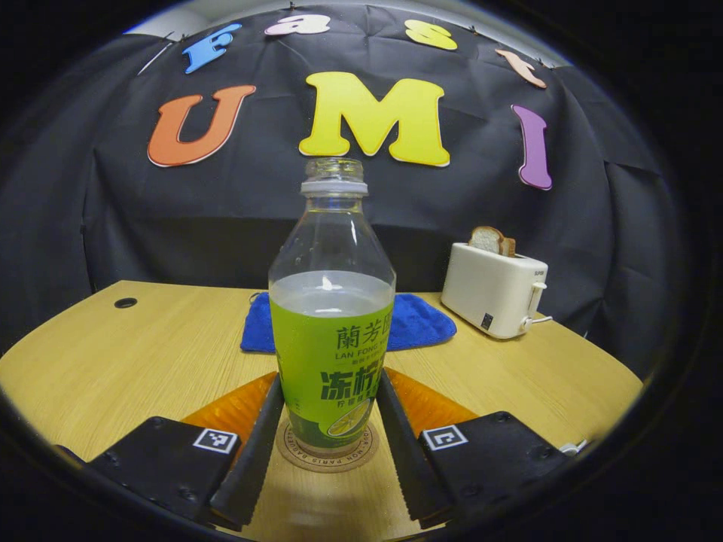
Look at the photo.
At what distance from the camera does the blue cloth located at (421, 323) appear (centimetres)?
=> 33.7 centimetres.
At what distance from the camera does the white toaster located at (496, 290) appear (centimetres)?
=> 32.9 centimetres.
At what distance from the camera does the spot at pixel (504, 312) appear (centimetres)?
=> 31.6 centimetres.
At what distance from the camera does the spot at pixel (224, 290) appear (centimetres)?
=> 43.1 centimetres.
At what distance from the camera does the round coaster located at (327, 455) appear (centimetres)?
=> 10.5 centimetres.
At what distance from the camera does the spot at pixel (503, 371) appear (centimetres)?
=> 25.0 centimetres.
